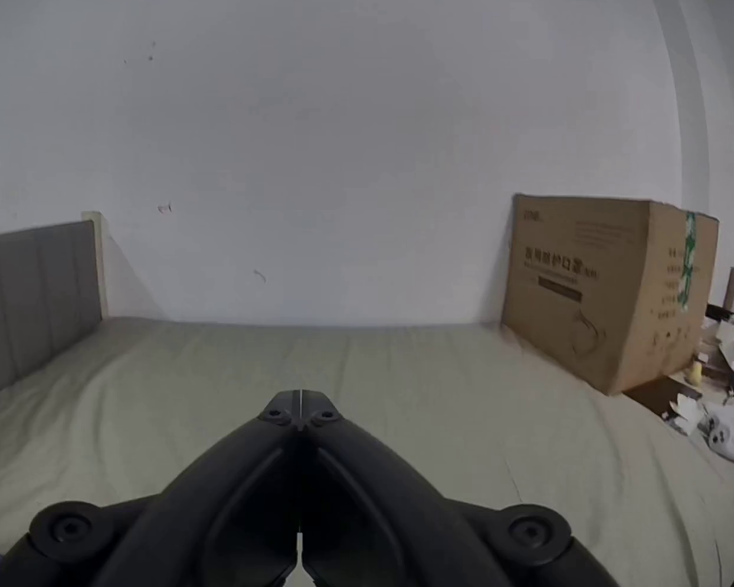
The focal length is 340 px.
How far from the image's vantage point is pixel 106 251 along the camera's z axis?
92.7 centimetres

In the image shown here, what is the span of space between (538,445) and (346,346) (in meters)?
0.594

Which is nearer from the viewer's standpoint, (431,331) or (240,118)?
(240,118)

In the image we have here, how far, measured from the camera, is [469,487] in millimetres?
481

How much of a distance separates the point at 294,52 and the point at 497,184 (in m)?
0.857

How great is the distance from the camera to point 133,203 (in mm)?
909

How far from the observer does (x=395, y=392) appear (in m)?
0.766

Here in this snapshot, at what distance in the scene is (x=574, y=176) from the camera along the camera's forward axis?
1.214 metres

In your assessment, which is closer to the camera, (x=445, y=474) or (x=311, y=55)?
(x=445, y=474)

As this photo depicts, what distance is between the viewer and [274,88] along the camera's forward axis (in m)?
0.910

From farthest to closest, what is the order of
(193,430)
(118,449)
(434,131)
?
(434,131) → (193,430) → (118,449)

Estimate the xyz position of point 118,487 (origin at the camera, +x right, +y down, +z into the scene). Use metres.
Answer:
(-0.344, 0.309, 0.354)

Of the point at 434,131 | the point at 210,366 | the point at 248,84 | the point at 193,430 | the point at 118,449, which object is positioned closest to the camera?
the point at 118,449

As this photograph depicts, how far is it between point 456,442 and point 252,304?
2.584 ft

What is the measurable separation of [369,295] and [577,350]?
702 millimetres

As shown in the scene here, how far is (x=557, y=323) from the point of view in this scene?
976 millimetres

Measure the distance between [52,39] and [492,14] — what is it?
1766 millimetres

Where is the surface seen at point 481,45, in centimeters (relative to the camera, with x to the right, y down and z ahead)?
(47.4, -88.9, 98.3)

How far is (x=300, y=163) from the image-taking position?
1.000 meters

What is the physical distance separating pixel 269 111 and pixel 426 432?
996 mm

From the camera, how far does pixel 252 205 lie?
39.56 inches

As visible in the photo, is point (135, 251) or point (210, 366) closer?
point (210, 366)

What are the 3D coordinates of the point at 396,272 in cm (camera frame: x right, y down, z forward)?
(10.4, -7.2, 116.5)
